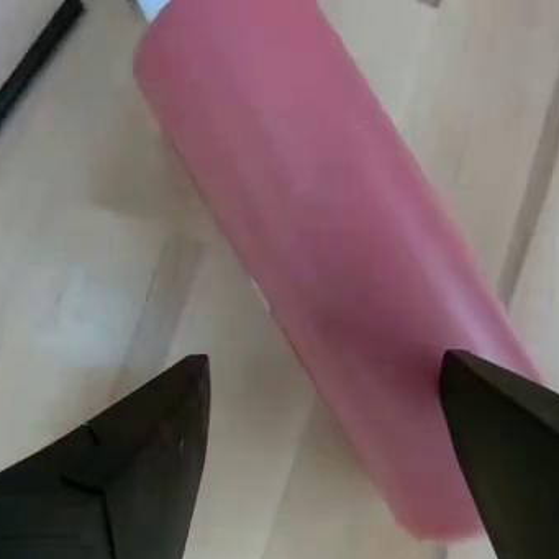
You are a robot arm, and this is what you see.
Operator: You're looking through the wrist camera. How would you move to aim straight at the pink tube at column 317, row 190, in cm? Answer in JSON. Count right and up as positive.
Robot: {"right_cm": -0.4, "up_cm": 3.4}
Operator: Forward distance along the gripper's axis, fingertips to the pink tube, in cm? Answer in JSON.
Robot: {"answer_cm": 3.0}
